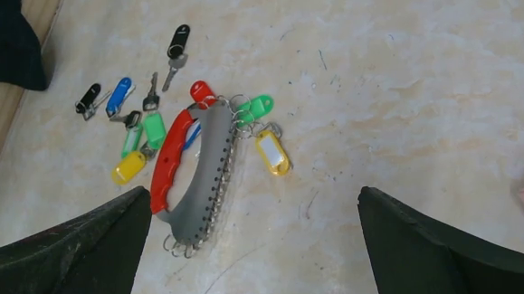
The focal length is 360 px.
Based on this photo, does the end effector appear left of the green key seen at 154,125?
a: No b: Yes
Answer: a
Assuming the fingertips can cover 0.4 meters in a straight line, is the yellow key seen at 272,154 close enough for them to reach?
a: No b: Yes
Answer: b
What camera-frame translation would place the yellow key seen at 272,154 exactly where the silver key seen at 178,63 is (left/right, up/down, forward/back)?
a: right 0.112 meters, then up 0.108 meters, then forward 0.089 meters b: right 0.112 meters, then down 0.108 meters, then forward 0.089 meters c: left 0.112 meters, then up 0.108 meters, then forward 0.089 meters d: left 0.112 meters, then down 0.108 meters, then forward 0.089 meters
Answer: c
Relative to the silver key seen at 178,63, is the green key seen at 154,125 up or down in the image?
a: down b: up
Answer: a
